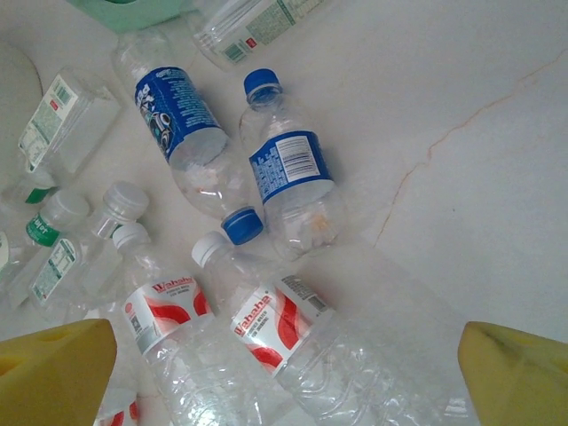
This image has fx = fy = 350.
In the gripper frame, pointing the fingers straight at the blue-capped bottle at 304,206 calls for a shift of 1.3cm right and 3.6cm down.
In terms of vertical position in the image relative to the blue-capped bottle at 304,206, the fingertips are further down.
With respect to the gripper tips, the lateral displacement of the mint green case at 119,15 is 17.6cm left.
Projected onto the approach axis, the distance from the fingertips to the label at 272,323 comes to 11.3cm.
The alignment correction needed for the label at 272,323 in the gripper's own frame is 0.9cm left and 10.5cm down.
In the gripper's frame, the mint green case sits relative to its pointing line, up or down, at 9.5cm up.
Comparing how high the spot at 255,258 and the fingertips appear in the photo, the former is higher.
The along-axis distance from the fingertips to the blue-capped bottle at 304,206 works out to 15.7cm.
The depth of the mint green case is 36.2cm.
